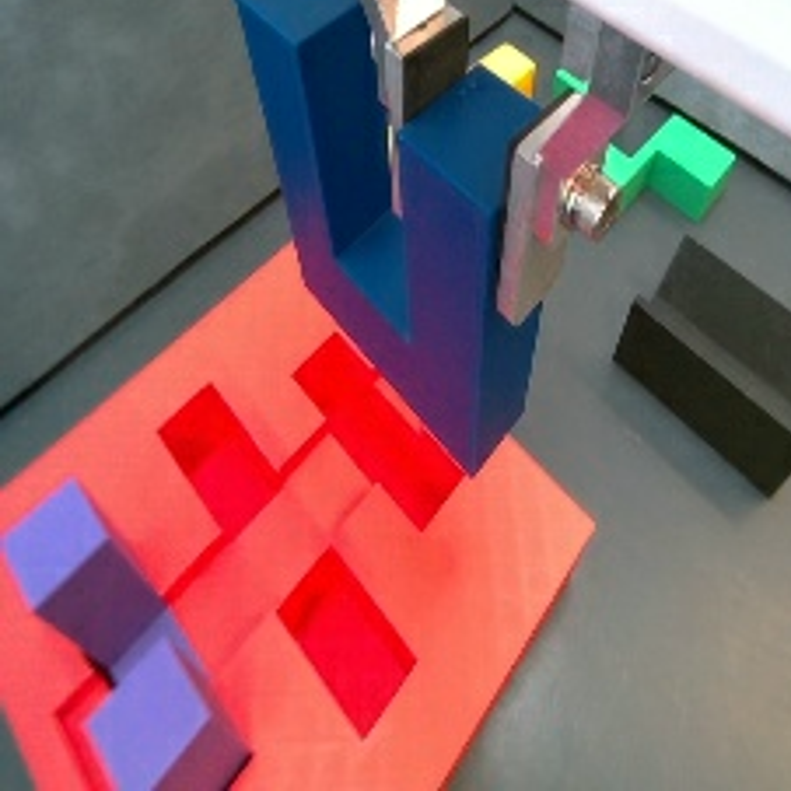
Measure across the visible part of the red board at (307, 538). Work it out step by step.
Actual size ~ 22.5 cm
Edges: (150, 366), (476, 722)
Size in the image = sqrt((476 - 150)**2 + (722 - 366)**2) = 483 px
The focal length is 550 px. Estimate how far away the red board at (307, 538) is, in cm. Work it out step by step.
Depth = focal length * actual size / size in the image = 550 * 22.5 / 483 = 25.6 cm
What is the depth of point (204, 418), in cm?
31.8
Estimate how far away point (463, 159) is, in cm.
13.4
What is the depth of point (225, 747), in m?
0.205
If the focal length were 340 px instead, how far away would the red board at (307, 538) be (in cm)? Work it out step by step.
Depth = focal length * actual size / size in the image = 340 * 22.5 / 483 = 15.8 cm
